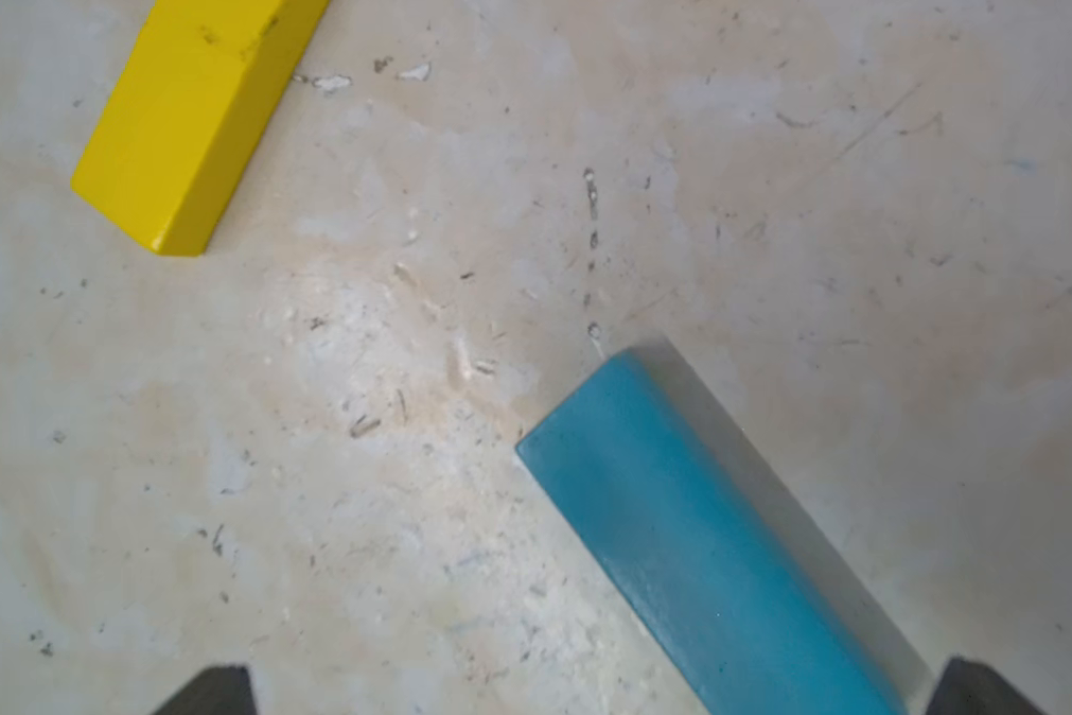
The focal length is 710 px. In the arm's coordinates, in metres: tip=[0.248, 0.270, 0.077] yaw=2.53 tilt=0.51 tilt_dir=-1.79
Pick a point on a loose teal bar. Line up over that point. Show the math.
Loose teal bar: pixel (712, 580)
Where the gripper would land: (654, 551)
Error right in the picture ≈ 0.012 m
Error up in the picture ≈ -0.005 m
Picture right, in the arm's axes = (cos(yaw), sin(yaw)) = (cos(2.53), sin(2.53)) = (-0.819, 0.574)
Picture up, in the arm's axes = (-sin(yaw), cos(yaw)) = (-0.574, -0.819)
Move = error right × picture right + error up × picture up = 0.012 × (-0.819, 0.574) + (-0.005) × (-0.574, -0.819) = (-0.007, 0.011) m
New position = tip + move = (0.248, 0.270) + (-0.007, 0.011) = (0.241, 0.281) m
Length of the move = √((-0.007)² + 0.011²) = 0.013 m
Lined up already (within 0.02 m)? 0.013 < 0.02, so yes
